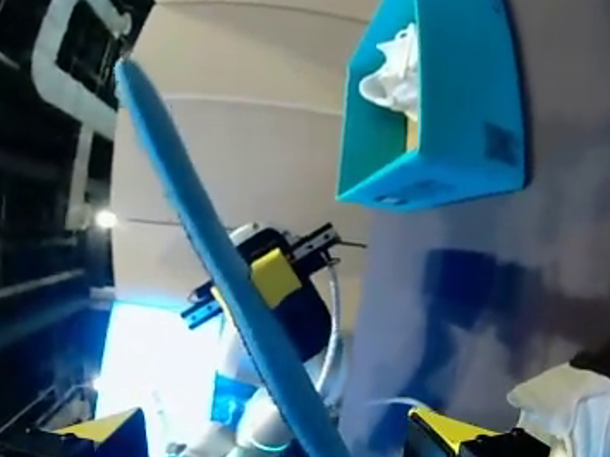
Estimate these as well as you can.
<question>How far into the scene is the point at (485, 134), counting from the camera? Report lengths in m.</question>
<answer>The camera is 0.3 metres from the point at (485, 134).</answer>
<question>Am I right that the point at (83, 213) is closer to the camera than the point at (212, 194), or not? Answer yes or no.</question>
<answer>no</answer>
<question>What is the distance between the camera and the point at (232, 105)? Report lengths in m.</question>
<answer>I'd say 1.7 metres.</answer>
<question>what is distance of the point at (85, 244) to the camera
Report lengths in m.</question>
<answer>Maybe 4.9 metres.</answer>
